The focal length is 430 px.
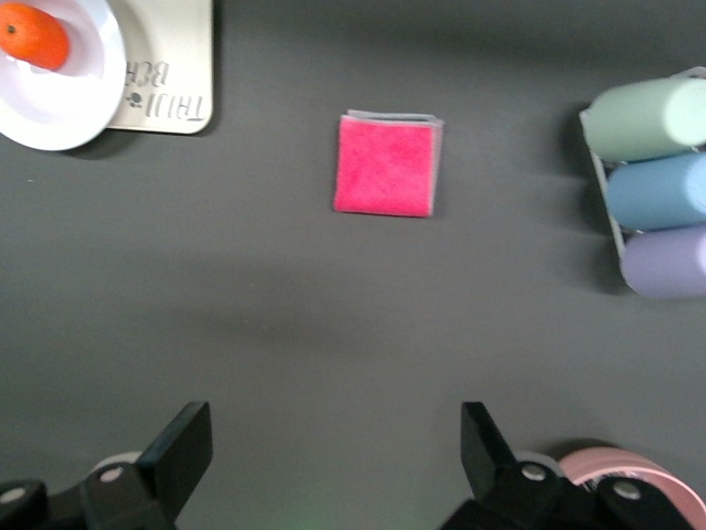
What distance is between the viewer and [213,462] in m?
0.652

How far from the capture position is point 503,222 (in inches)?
20.98

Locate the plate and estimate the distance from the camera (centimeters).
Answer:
[76,94], 55.3 centimeters

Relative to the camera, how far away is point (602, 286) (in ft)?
1.764

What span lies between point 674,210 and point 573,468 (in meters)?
0.336

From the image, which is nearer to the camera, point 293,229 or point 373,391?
point 293,229

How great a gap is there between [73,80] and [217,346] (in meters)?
0.400

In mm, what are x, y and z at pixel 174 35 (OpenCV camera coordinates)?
(-225, -286, 525)

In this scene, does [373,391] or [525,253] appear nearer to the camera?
[525,253]

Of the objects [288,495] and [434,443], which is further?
[288,495]

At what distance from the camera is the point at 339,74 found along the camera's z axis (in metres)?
0.516

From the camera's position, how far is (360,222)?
0.551 meters

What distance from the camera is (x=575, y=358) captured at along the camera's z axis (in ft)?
1.840

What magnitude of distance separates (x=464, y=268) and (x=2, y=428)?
75.9 centimetres

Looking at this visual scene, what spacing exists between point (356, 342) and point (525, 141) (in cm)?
33.4

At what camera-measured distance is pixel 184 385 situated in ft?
2.059

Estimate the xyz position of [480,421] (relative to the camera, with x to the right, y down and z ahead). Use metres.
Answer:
(0.038, 0.048, 0.131)

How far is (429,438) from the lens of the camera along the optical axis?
608mm
